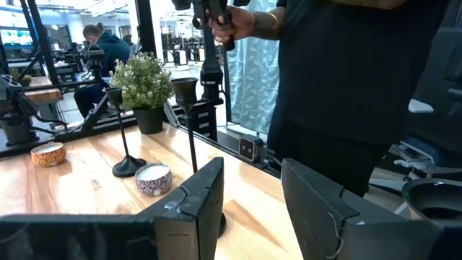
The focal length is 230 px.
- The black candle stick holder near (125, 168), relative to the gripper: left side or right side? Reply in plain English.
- The black candle stick holder near (125, 168) is positioned to the gripper's left.
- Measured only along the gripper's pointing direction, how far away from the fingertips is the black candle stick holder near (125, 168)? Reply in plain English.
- The remaining forward travel before the fingers are even with the black candle stick holder near (125, 168) is 329 mm.
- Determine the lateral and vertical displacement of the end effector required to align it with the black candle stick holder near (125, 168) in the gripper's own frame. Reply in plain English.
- Aligning the claw with the black candle stick holder near (125, 168) in the tool frame takes 232 mm to the left and 180 mm down.
